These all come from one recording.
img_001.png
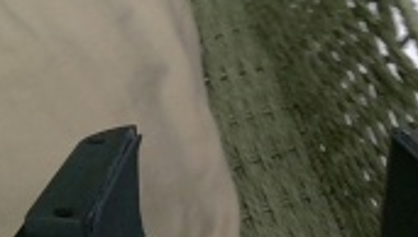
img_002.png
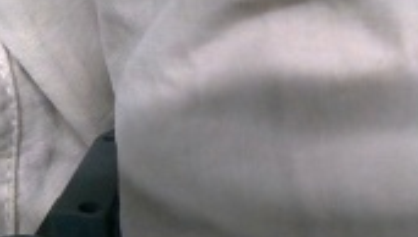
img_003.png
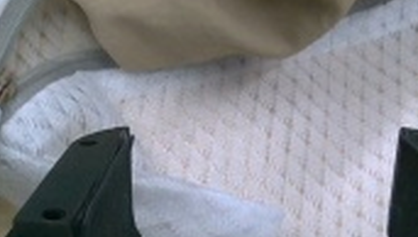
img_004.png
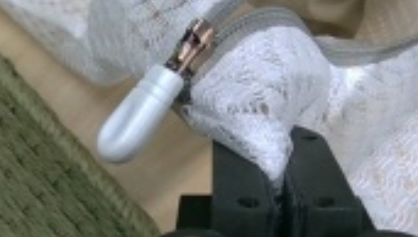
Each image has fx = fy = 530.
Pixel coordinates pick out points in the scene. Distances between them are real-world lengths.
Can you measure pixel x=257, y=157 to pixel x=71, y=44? 22.8 cm.
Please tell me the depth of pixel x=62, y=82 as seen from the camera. 32.4 cm.
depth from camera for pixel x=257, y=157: 10.4 cm.
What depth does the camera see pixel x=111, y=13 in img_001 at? 22.6 cm.
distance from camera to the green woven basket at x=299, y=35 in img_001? 26.3 cm.
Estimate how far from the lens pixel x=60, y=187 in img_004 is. 30.2 cm.
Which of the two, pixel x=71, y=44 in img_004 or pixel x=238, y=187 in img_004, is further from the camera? Pixel x=71, y=44 in img_004.
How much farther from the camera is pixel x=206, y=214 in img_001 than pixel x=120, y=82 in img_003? 5.8 cm.
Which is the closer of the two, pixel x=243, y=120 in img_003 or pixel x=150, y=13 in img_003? Pixel x=150, y=13 in img_003.
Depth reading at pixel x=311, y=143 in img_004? 11.8 cm.
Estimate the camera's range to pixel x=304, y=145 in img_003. 16.1 cm.
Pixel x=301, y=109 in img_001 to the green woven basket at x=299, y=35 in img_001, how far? 4.0 cm.
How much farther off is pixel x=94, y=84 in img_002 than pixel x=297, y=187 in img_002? 4.4 cm.
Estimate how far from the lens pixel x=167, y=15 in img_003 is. 14.0 cm.
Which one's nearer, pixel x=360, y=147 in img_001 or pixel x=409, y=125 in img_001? Pixel x=409, y=125 in img_001.
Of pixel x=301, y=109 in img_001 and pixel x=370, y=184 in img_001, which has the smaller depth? Pixel x=370, y=184 in img_001.
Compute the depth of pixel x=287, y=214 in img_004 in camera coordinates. 9.4 cm.
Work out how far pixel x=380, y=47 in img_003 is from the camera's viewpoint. 17.9 cm.
